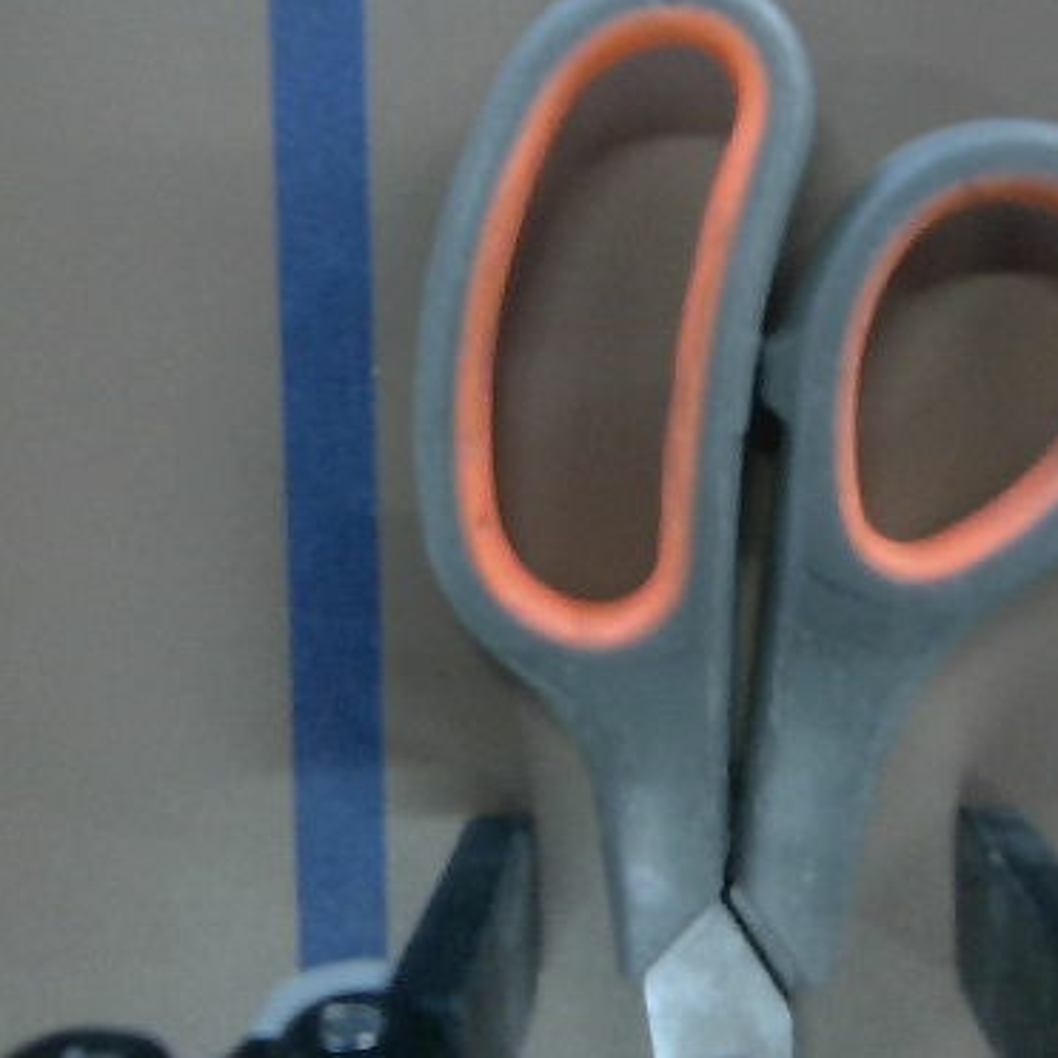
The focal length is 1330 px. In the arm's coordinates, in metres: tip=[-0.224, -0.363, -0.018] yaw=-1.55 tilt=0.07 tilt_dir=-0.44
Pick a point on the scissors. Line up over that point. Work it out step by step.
Scissors: pixel (728, 888)
Spot straight below the gripper: (740, 883)
Offset right in the picture ≈ -0.003 m
Offset up in the picture ≈ 0.006 m
Picture right, in the arm's axes = (cos(yaw), sin(yaw)) = (cos(-1.55), sin(-1.55)) = (0.021, -1.000)
Picture up, in the arm's axes = (-sin(yaw), cos(yaw)) = (1.000, 0.021)
Move = offset right * picture right + offset up * picture up = -0.003 * (0.021, -1.000) + 0.006 * (1.000, 0.021) = (0.006, 0.003) m
Goal = tip + move = (-0.224, -0.363) + (0.006, 0.003) = (-0.218, -0.360) m
Distance to move = sqrt(0.006^2 + 0.003^2) = 0.007 m
Lined up already (within 0.02 m)? 0.007 < 0.02, so yes
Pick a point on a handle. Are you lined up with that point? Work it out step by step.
Handle: pixel (631, 665)
Spot straight below the gripper: (740, 883)
Offset right in the picture ≈ -0.012 m
Offset up in the picture ≈ 0.032 m
Picture right, in the arm's axes = (cos(yaw), sin(yaw)) = (cos(-1.55), sin(-1.55)) = (0.021, -1.000)
Picture up, in the arm's axes = (-sin(yaw), cos(yaw)) = (1.000, 0.021)
Move = offset right * picture right + offset up * picture up = -0.012 * (0.021, -1.000) + 0.032 * (1.000, 0.021) = (0.032, 0.013) m
Goal = tip + move = (-0.224, -0.363) + (0.032, 0.013) = (-0.192, -0.350) m
Distance to move = sqrt(0.032^2 + 0.013^2) = 0.035 m
Lined up (within 0.02 m)? 0.035 >= 0.02, so no
